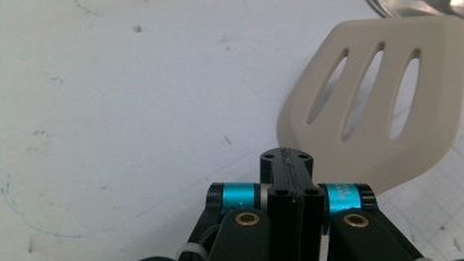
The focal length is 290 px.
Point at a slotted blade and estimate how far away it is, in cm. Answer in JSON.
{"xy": [375, 159], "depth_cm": 11.7}
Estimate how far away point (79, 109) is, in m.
0.14
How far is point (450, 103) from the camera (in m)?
0.10
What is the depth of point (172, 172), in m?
0.13
